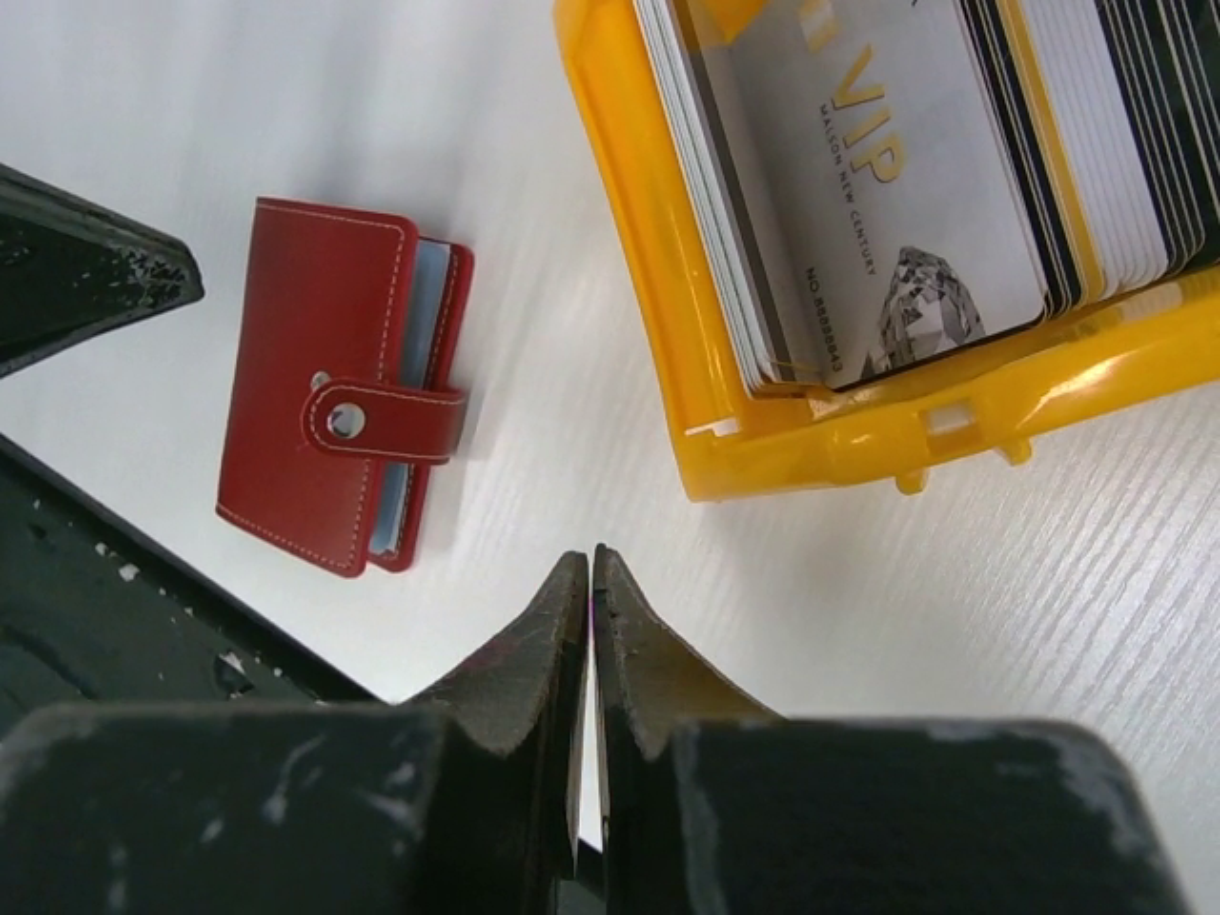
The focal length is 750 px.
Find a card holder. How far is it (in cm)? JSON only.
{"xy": [345, 410], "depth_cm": 19.5}
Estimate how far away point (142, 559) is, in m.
0.292
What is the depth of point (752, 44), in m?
0.172
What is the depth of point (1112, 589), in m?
0.161
